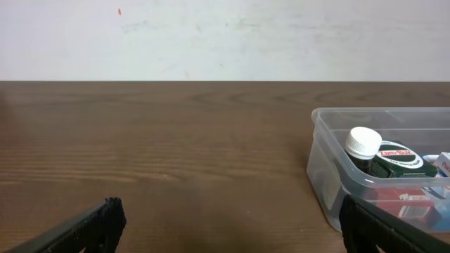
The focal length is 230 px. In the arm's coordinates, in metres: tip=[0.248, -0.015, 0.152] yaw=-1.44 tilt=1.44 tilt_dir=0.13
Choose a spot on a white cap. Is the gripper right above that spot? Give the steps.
White cap: pixel (363, 143)
Spot straight below the gripper: below the image
Error right in the image: about 0.136 m
Error up in the image: about 0.117 m
Image right, in the arm's axes = (cos(yaw), sin(yaw)) = (cos(-1.44), sin(-1.44)) = (0.130, -0.991)
Image up, in the arm's axes = (-sin(yaw), cos(yaw)) = (0.991, 0.130)
Move = error right * image right + error up * image up = 0.136 * (0.130, -0.991) + 0.117 * (0.991, 0.130) = (0.134, -0.120) m
New position = tip + move = (0.248, -0.015) + (0.134, -0.120) = (0.382, -0.135) m
Distance to move = sqrt(0.134^2 + (-0.120)^2) = 0.180 m
Lined up (within 0.02 m)? 0.180 >= 0.02, so no
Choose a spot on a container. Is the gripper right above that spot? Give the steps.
Container: pixel (413, 197)
Spot straight below the gripper: below the image
Error right in the image: about 0.186 m
Error up in the image: about 0.086 m
Image right, in the arm's axes = (cos(yaw), sin(yaw)) = (cos(-1.44), sin(-1.44)) = (0.130, -0.991)
Image up, in the arm's axes = (-sin(yaw), cos(yaw)) = (0.991, 0.130)
Move = error right * image right + error up * image up = 0.186 * (0.130, -0.991) + 0.086 * (0.991, 0.130) = (0.109, -0.173) m
New position = tip + move = (0.248, -0.015) + (0.109, -0.173) = (0.357, -0.188) m
Distance to move = sqrt(0.109^2 + (-0.173)^2) = 0.204 m
Lined up (within 0.02 m)? 0.204 >= 0.02, so no
